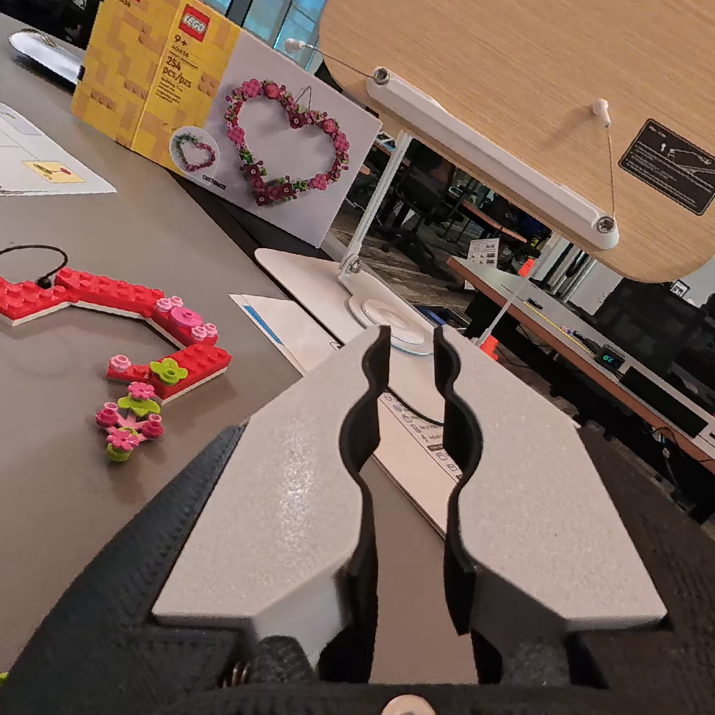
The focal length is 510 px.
* **sensor-to-yellow set box at pixel x=175, y=84 distance:** 47.9 cm
* **extra camera distance the wooden book stand at pixel x=582, y=31 compared to the spot at x=19, y=619:** 21.9 cm
* **the yellow set box at pixel x=175, y=84 distance from the wooden book stand at pixel x=582, y=31:** 34.2 cm
* **3D distance between the spot at x=604, y=384 and the spot at x=647, y=187:** 119.8 cm
* **the spot at x=178, y=523 → the spot at x=170, y=605 length:** 1.4 cm
